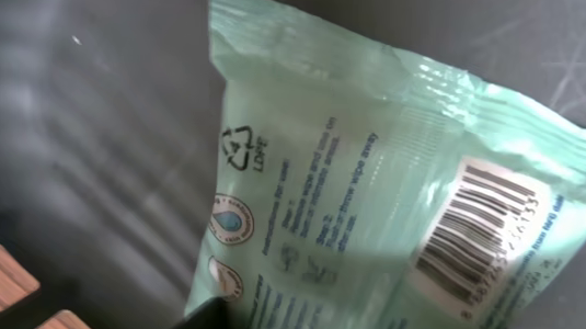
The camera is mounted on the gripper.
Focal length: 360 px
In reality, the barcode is 16mm wide.
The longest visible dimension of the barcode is 28mm.
